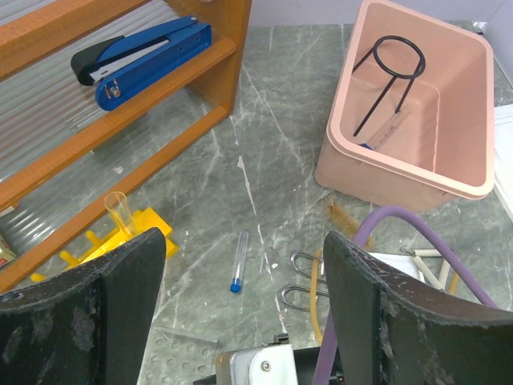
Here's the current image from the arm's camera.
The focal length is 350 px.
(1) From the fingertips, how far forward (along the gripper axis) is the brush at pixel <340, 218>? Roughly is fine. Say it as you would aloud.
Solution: two hundred twenty-one millimetres
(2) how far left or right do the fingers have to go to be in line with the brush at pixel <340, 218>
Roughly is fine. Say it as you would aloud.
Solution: one hundred twenty-seven millimetres right
